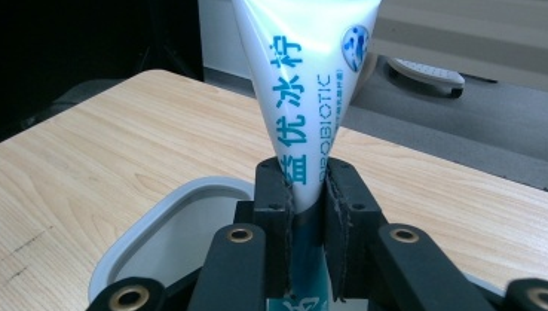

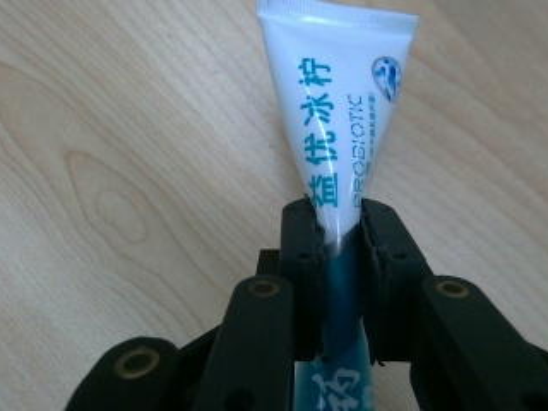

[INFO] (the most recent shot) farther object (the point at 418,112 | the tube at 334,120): point at 418,112
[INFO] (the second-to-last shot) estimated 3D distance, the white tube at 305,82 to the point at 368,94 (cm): 164.8
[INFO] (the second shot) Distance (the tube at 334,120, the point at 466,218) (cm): 8.1
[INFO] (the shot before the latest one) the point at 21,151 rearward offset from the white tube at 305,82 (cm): 24.7
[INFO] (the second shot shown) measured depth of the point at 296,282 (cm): 7.6
